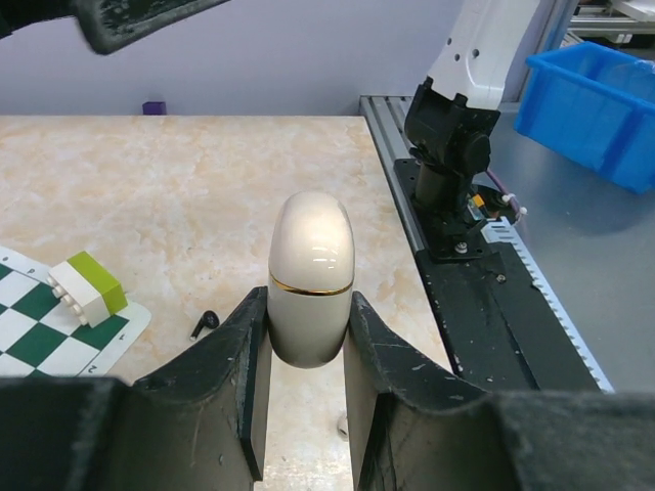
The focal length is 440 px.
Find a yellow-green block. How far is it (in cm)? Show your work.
Location: (83, 263)
Edge pixels: (78, 254), (123, 308)
Apparent span = sqrt((123 - 78)**2 + (308 - 254)**2) = 70 px
Actual span ~ 7.0 cm
Distance from the camera = focal length * actual span / apparent span = 440 * 7.0 / 70 = 44.0 cm
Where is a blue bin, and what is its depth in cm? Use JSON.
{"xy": [613, 107], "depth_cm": 56.7}
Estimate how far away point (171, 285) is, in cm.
44.9
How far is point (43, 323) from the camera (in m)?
0.406
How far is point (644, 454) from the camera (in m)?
0.031
